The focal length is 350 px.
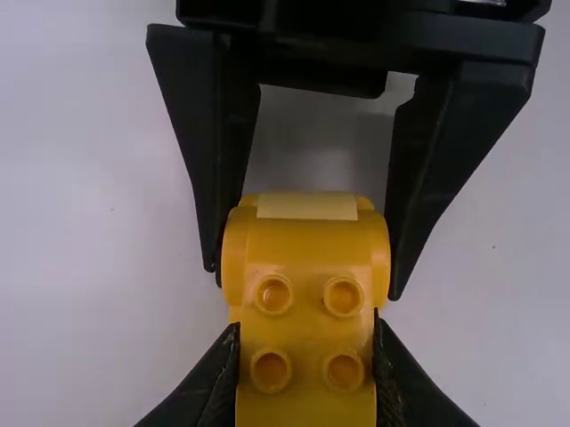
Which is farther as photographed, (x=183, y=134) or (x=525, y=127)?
(x=525, y=127)

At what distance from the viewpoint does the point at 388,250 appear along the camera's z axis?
0.101m

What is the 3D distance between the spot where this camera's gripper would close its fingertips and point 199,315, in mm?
56

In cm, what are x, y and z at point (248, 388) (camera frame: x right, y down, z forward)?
(-1.1, 4.1, 8.2)

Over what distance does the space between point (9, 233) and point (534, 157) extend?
0.230 metres

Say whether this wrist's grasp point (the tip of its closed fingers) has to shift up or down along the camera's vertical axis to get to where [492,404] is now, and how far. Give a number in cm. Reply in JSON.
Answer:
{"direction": "down", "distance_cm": 3.6}

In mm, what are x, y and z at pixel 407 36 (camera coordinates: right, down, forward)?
(28, -44, 84)

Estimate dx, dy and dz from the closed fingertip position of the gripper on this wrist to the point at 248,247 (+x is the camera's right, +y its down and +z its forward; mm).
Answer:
(-13, -26, 0)

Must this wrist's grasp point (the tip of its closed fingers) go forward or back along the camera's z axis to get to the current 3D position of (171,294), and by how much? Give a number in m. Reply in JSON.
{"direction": "forward", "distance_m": 0.044}

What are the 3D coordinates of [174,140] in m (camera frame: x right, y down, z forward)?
(-0.053, -0.034, 0.156)

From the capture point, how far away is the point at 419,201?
101 millimetres

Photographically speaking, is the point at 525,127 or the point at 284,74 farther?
the point at 525,127

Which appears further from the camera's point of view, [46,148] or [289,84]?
[46,148]

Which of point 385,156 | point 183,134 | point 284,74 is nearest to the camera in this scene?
point 183,134

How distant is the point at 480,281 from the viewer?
0.140m

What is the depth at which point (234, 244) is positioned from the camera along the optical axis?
0.102 metres

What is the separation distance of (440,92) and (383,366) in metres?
0.072

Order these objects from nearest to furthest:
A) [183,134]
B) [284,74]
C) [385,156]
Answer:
[183,134] < [284,74] < [385,156]

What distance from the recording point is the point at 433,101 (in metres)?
0.098

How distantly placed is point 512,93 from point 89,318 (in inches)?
6.30

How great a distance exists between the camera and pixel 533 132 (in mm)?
158

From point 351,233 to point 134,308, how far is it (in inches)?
3.70

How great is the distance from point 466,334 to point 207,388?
111 millimetres

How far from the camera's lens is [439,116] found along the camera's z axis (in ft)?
0.298

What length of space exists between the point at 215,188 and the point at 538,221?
0.135 metres

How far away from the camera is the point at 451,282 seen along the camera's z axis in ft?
0.460

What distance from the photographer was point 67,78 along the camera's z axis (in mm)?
164
